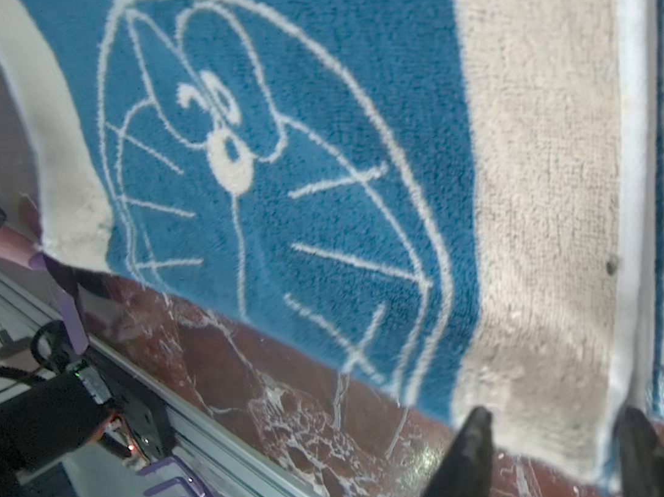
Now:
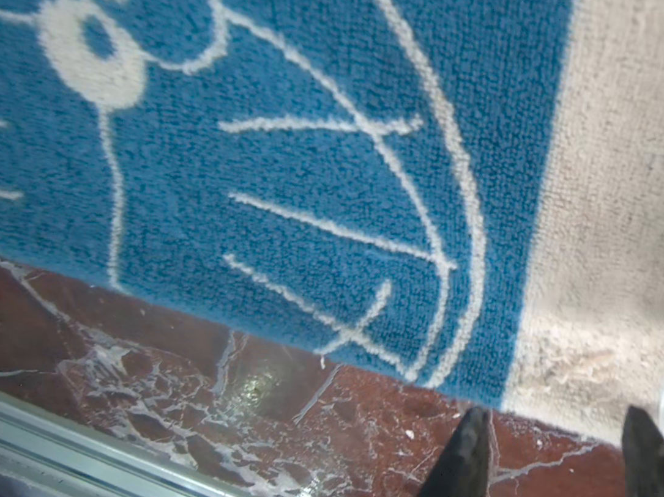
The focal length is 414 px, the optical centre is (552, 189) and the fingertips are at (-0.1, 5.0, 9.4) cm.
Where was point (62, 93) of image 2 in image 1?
[216, 189]
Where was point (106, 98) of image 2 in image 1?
[235, 187]
